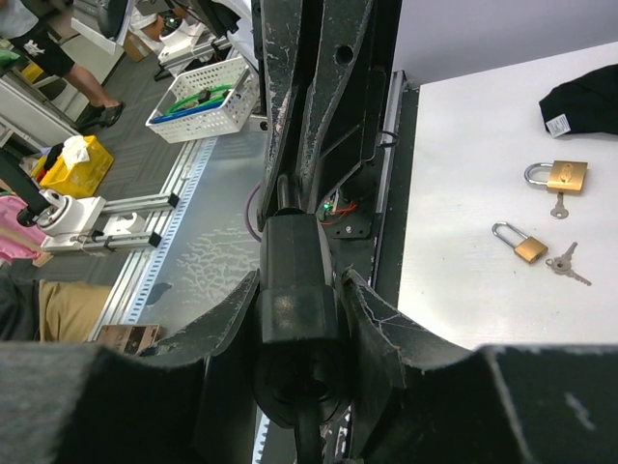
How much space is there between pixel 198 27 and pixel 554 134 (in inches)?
49.66

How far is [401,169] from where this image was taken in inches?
25.92

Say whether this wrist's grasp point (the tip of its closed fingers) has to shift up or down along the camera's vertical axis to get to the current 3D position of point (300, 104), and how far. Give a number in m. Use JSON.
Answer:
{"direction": "up", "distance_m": 0.072}

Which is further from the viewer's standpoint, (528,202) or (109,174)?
(109,174)

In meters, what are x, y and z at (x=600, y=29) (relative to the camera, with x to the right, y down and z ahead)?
(0.491, -0.343, 0.631)

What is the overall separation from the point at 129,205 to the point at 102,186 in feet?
7.574

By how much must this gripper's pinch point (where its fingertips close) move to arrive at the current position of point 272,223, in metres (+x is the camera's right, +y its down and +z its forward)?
(-0.011, -0.020, -0.018)

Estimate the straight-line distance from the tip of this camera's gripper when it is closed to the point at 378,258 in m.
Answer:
0.451

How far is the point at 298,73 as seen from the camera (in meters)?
0.164

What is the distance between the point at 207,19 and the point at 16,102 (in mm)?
3483

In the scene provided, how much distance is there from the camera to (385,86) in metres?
0.191

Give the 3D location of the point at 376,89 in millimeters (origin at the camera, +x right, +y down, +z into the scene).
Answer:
(34, -72, 189)

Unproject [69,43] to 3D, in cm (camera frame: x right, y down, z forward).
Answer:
(-303.3, -239.1, 471.8)

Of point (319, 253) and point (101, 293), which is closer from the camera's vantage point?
point (319, 253)

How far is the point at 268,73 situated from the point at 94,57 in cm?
532.1

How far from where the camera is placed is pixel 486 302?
48.0 cm

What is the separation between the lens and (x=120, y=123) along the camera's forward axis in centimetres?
345.4

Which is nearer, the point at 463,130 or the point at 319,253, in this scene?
the point at 319,253

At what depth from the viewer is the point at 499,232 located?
1.701ft

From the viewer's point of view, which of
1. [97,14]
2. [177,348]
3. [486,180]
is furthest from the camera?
[97,14]

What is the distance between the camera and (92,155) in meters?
2.922

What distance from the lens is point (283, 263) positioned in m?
0.115

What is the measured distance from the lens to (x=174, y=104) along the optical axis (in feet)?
3.529

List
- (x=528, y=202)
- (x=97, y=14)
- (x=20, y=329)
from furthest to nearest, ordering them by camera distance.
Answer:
1. (x=20, y=329)
2. (x=97, y=14)
3. (x=528, y=202)

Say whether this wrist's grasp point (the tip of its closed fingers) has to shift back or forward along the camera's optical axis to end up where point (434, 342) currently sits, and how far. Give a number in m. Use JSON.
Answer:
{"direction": "back", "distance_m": 0.076}

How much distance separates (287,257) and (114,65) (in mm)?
5200

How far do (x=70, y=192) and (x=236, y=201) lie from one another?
264.8 centimetres
